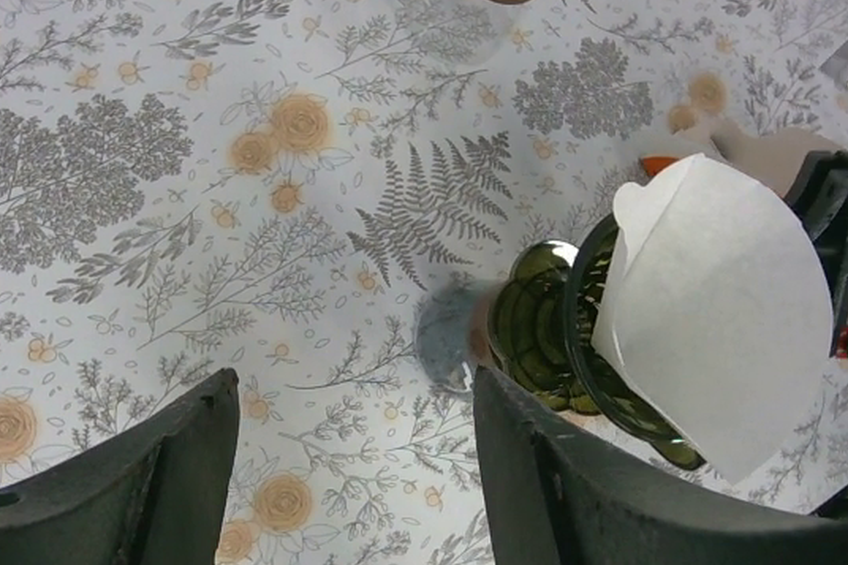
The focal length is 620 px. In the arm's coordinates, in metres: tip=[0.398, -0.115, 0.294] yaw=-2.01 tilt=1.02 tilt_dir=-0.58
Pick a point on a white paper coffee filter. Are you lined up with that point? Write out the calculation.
White paper coffee filter: pixel (712, 326)
Going straight down, the gripper lands at: (265, 390)
Gap right in the picture ≈ 0.146 m
Gap up in the picture ≈ 0.022 m
Picture right, in the arm's axes = (cos(yaw), sin(yaw)) = (cos(-2.01), sin(-2.01)) = (-0.425, -0.905)
Picture up, in the arm's axes = (-sin(yaw), cos(yaw)) = (0.905, -0.425)
Move = gap right * picture right + gap up * picture up = 0.146 * (-0.425, -0.905) + 0.022 * (0.905, -0.425) = (-0.042, -0.141) m
New position = tip + move = (0.398, -0.115) + (-0.042, -0.141) = (0.356, -0.256) m
Length of the move = sqrt((-0.042)^2 + (-0.141)^2) = 0.147 m
Lined up (within 0.02 m)? 0.147 >= 0.02, so no
